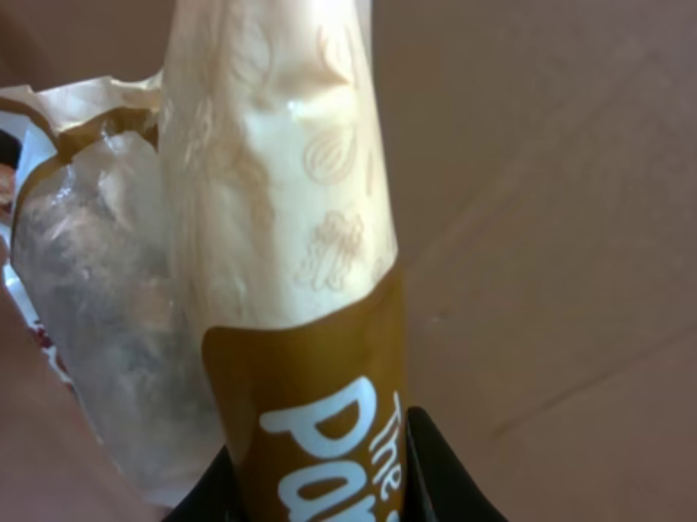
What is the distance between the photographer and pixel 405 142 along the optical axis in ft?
1.001

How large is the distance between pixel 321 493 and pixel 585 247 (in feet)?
0.843

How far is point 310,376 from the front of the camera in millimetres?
56

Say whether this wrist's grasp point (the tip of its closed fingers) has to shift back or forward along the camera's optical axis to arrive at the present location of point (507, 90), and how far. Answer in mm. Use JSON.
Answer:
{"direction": "forward", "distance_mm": 165}

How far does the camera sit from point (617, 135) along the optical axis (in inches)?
9.50

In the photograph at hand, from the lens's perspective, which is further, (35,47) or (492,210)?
(35,47)

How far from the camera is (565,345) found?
0.305 meters

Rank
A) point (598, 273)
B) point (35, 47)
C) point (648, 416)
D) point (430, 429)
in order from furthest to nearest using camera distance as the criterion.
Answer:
point (35, 47) → point (648, 416) → point (598, 273) → point (430, 429)

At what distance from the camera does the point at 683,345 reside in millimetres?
267

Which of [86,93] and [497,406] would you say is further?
[497,406]

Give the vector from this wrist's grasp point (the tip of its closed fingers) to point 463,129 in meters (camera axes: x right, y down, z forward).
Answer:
(0.070, -0.113, 0.187)

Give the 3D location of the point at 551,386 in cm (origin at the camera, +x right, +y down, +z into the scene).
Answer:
(13.9, 8.7, 32.4)

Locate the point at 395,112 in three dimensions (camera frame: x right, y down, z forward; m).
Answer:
(0.030, -0.095, 0.300)

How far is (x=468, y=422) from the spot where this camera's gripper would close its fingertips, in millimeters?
312

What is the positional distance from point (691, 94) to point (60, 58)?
21.21 inches

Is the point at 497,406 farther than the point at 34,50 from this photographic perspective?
No

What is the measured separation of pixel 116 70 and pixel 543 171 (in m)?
0.388

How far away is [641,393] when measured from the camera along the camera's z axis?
292 millimetres

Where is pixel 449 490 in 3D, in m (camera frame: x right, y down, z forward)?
(0.013, 0.030, 0.062)

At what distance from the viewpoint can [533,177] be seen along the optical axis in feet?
0.894

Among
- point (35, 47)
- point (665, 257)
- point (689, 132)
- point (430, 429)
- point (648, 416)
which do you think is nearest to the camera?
point (430, 429)

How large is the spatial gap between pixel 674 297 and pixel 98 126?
0.948 ft

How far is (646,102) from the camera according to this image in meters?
0.229

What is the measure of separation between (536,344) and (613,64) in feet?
0.576

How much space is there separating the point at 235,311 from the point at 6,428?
0.420 metres

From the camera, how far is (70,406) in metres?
0.397

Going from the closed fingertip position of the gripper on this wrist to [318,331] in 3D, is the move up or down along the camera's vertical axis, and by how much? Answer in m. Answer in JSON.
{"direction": "up", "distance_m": 0.026}
